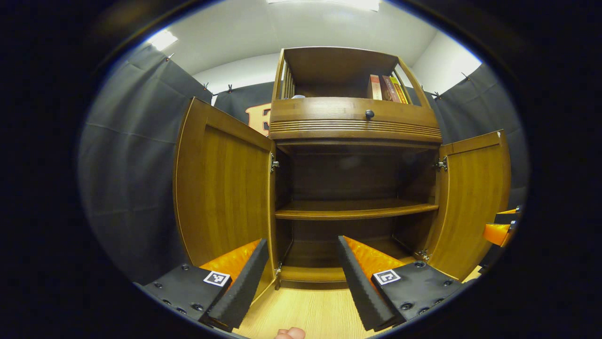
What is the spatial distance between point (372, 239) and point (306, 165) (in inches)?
24.10

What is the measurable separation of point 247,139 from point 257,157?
0.063 metres

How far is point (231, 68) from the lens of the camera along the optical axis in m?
1.686

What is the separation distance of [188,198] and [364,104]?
497 mm

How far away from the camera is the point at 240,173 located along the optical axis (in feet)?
0.887

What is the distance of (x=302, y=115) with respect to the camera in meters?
0.410

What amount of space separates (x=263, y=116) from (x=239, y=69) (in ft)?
5.326

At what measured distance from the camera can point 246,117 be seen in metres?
1.012

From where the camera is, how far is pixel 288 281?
0.390 m

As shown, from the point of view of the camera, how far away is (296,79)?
0.765 m

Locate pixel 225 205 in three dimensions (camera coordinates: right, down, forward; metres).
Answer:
(-0.123, 0.062, 0.221)

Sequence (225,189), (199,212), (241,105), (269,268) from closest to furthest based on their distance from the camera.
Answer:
(199,212), (225,189), (269,268), (241,105)

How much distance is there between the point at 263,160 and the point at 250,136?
0.087m

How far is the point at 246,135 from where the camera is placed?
11.08 inches

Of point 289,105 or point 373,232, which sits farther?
point 373,232

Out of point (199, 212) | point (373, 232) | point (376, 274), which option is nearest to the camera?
point (376, 274)

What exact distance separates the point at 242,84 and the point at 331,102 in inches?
45.63

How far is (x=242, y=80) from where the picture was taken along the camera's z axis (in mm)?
1594

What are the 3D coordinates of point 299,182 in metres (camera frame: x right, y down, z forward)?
(-0.001, 0.061, 0.766)

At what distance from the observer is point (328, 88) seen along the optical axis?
79.4cm

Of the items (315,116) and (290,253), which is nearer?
(315,116)

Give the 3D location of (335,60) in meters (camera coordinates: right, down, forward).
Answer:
(0.190, -0.672, 0.568)

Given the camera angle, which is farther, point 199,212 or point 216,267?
point 199,212
